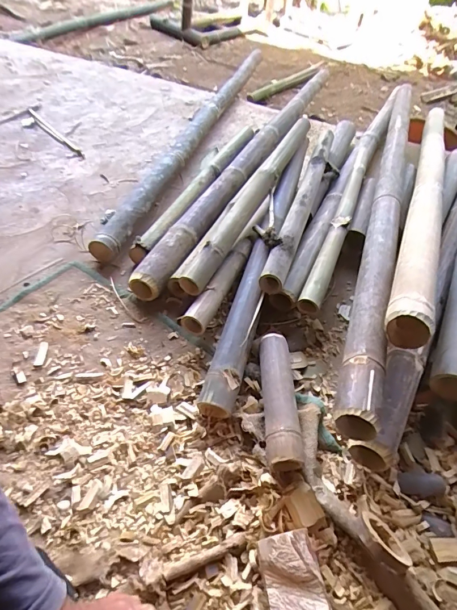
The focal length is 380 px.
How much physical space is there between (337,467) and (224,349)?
0.248m

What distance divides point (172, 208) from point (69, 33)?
1.902 metres

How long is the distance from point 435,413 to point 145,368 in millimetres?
496

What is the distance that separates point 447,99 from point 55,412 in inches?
97.96

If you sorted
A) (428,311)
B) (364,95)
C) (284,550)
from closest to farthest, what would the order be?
1. (284,550)
2. (428,311)
3. (364,95)

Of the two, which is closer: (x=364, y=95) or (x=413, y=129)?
(x=413, y=129)

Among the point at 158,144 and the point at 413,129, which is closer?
the point at 158,144

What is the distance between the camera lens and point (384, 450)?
0.535 m

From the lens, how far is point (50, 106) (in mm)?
1226

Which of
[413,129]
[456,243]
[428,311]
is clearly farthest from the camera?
[413,129]

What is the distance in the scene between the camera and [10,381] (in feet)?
2.060

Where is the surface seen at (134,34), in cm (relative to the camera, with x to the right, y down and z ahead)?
(-50.9, -146.1, 208.4)

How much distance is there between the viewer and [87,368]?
65.9 cm

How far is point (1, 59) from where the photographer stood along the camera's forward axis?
139.7 centimetres

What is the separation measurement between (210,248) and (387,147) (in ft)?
2.256

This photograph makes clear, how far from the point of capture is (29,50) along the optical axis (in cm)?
147.9

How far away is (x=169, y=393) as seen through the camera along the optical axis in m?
0.637

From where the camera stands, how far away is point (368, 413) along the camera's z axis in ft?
1.549

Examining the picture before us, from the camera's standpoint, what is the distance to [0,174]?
0.994m

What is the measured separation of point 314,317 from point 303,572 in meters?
0.452

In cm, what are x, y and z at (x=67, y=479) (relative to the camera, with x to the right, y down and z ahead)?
(-22.7, 24.5, 54.1)

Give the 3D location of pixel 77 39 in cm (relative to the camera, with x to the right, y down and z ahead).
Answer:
(-83.0, -146.1, 211.9)

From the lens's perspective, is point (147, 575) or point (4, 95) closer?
point (147, 575)
